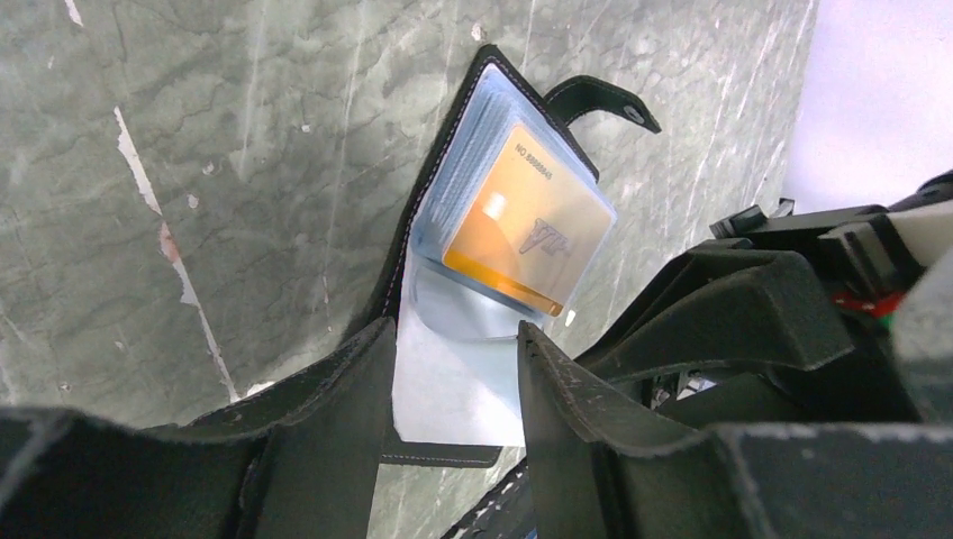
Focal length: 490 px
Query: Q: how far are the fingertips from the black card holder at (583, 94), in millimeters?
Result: 119
